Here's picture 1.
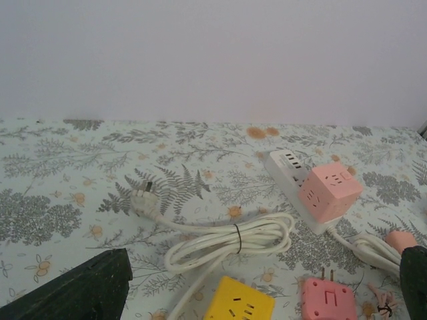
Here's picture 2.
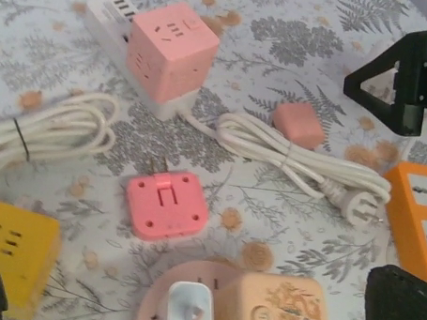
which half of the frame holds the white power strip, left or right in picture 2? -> left
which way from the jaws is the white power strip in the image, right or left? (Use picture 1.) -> right
